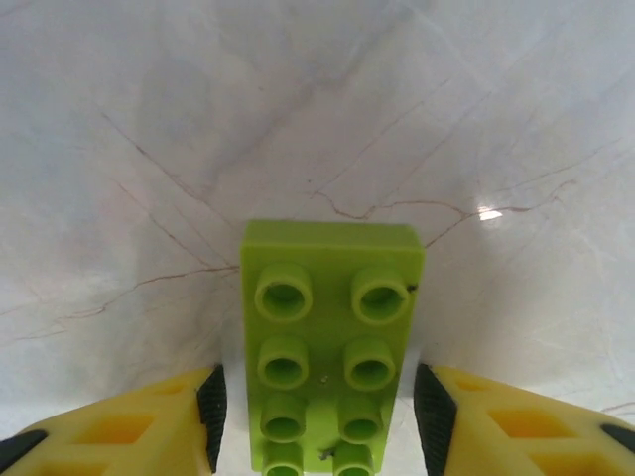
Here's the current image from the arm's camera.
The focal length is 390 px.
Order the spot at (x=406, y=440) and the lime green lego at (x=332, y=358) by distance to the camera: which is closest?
The lime green lego at (x=332, y=358) is closest.
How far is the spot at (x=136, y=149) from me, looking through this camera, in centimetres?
Somewhere near 6.6 centimetres.
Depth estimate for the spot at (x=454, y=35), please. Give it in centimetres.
Its depth is about 5.9 centimetres.
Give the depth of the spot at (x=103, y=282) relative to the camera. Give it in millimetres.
Roughly 79 millimetres from the viewpoint.
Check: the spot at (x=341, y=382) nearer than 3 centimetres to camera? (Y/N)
N.
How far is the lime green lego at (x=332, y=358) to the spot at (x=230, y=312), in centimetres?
roughly 2.4 centimetres
